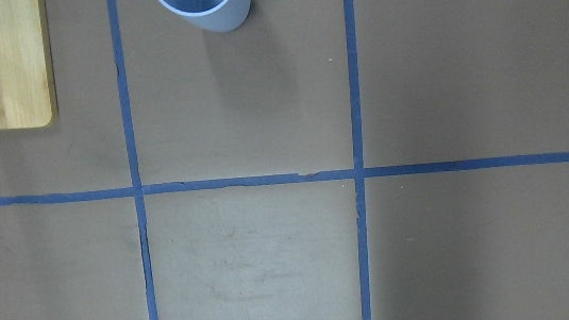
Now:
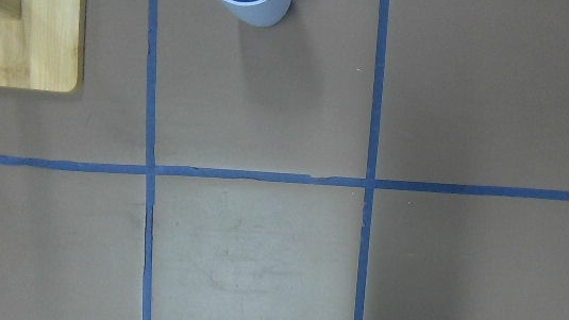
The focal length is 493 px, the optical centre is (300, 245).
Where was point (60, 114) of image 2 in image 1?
[41, 148]
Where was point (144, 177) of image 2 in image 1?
[132, 198]
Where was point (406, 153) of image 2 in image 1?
[392, 137]
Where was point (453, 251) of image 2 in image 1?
[453, 230]
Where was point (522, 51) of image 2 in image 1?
[498, 13]
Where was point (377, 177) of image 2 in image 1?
[365, 165]
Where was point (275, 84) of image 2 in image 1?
[249, 86]
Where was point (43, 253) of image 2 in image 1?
[47, 287]
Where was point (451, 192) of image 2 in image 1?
[443, 170]
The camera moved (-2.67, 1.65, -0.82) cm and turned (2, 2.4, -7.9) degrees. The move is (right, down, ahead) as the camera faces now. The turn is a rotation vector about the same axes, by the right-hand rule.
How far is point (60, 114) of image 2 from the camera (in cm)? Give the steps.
Same point in image 1: (41, 148)
Lens distortion: small
Without the rotation = (41, 148) rotated by (-2, -2.4, 7.9) degrees = (31, 127)
Disparity in x = 31 - 60 = -29 px
Pixels from centre = 31 - 300 = -269 px
Depth = (focal length * move right - pixels from centre * move ahead) / disparity = (493 * (-2.67) - (-269) * (-0.82)) / (-29) = (-1316.31 - 220.58) / (-29) = -1536.89 / (-29) = 53.0 cm
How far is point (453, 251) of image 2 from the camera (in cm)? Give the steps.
Same point in image 1: (453, 230)
Lens distortion: small
Without the rotation = (453, 230) rotated by (-2, -2.4, 7.9) degrees = (430, 267)
Disparity in x = 430 - 453 = -23 px
Pixels from centre = 430 - 300 = 130 px
Depth = (focal length * move right - pixels from centre * move ahead) / disparity = (493 * (-2.67) - 130 * (-0.82)) / (-23) = (-1316.31 - (-106.6)) / (-23) = -1209.71 / (-23) = 52.6 cm
